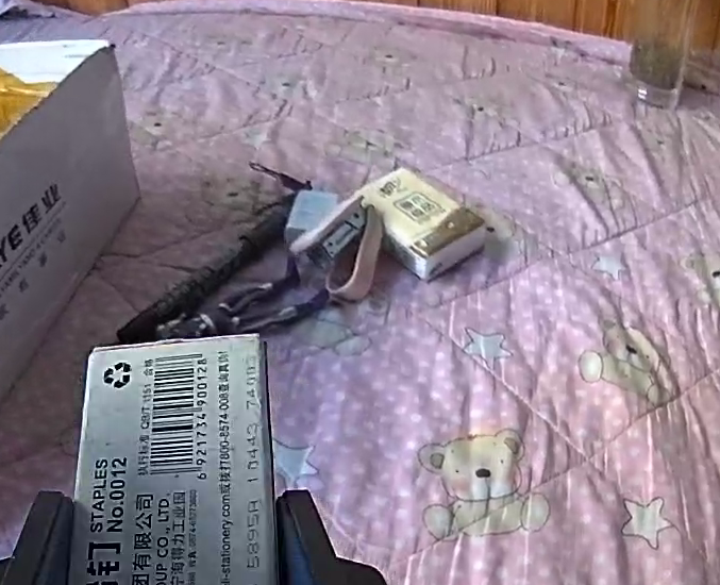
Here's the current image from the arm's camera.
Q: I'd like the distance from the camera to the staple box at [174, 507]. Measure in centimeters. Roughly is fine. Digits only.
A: 11
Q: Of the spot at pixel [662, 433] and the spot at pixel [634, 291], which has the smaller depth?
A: spot at pixel [662, 433]
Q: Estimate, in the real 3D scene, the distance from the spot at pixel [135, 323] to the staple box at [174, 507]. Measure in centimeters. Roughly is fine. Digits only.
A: 25
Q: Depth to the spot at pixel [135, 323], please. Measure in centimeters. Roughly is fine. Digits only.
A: 33
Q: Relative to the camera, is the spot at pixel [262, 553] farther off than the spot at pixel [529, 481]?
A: No
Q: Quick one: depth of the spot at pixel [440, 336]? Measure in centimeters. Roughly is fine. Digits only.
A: 36
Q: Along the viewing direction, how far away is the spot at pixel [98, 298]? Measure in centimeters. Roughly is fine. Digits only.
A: 36
